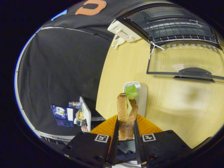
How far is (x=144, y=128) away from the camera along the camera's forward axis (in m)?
0.08

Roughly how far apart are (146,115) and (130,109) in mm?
176

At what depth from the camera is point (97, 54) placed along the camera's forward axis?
3.175ft

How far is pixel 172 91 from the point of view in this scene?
0.573ft

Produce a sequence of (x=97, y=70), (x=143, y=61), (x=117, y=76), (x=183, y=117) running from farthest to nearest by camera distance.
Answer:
(x=97, y=70)
(x=117, y=76)
(x=143, y=61)
(x=183, y=117)

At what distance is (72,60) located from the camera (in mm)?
875

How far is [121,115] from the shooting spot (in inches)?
4.38

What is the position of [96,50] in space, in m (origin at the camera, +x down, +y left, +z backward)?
(-0.512, 0.221, -0.929)

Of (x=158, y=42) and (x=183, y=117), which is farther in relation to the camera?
(x=158, y=42)

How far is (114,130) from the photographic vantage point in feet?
0.27

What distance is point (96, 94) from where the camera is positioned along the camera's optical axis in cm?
125.9

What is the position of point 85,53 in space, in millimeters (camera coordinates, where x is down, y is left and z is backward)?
(-450, 364, -904)

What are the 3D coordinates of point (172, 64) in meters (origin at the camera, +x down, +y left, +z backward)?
(-0.078, -0.187, -0.181)

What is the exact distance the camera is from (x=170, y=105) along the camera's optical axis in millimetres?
175

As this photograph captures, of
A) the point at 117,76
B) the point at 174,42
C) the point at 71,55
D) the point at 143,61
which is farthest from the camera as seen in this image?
the point at 71,55

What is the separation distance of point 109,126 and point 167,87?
0.688ft

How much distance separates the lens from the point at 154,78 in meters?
0.24

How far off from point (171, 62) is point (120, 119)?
9.57 inches

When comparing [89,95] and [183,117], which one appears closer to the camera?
[183,117]

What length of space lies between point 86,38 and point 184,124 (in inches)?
46.67

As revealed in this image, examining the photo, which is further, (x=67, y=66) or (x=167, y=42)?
(x=67, y=66)

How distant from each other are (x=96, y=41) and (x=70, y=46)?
1.132 feet

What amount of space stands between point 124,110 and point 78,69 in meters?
1.02
